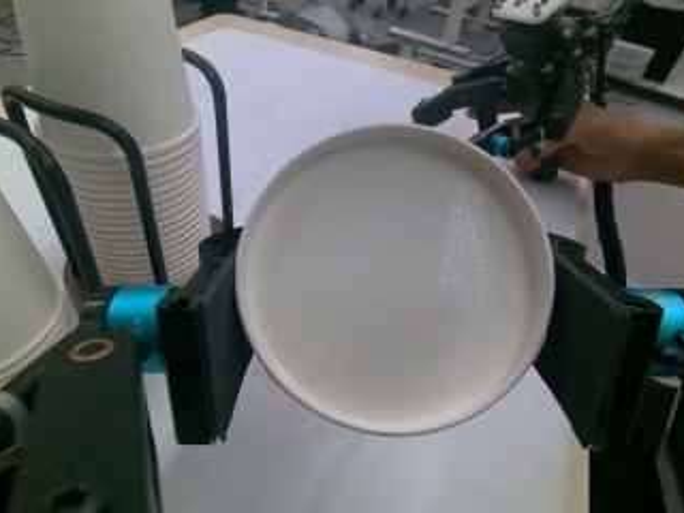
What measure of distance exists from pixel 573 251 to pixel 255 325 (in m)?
0.066

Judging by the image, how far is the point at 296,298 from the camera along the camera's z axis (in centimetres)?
8.7

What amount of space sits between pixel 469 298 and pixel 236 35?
666mm

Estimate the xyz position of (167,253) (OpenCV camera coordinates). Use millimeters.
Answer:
(-95, -2, 255)

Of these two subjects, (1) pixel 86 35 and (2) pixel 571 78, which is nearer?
(1) pixel 86 35

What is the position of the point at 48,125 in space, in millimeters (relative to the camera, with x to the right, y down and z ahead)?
(-132, -59, 208)

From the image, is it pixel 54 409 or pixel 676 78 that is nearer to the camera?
pixel 54 409

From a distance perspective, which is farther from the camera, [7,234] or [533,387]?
[533,387]

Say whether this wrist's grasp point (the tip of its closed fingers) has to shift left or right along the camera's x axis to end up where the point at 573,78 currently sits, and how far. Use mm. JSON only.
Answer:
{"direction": "right", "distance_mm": 167}

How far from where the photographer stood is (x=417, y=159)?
8.9cm

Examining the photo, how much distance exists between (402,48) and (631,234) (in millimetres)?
1472

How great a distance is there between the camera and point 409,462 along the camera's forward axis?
0.229 m

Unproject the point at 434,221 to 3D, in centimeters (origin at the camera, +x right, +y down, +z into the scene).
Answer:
(1.8, -0.7, 8.9)

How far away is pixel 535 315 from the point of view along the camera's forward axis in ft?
0.281

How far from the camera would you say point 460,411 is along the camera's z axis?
83 mm

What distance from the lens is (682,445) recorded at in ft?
0.220

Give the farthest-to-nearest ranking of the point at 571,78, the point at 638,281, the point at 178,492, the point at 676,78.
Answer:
the point at 676,78
the point at 638,281
the point at 571,78
the point at 178,492

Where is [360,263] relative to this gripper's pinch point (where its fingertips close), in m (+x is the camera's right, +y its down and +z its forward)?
(-0.007, -0.006, -0.025)

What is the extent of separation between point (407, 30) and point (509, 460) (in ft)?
9.095

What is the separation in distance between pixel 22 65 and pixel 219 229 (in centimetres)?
208.9

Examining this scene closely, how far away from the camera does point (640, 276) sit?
4.481 ft

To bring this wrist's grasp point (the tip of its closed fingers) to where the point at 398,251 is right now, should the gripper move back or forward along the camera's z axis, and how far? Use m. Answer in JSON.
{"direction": "back", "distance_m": 0.025}

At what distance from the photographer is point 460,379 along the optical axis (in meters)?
0.085

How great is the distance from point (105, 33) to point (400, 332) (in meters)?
0.172

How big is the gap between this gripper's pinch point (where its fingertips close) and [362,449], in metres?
0.147

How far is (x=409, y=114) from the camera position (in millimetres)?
529

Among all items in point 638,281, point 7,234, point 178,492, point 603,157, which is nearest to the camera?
point 7,234
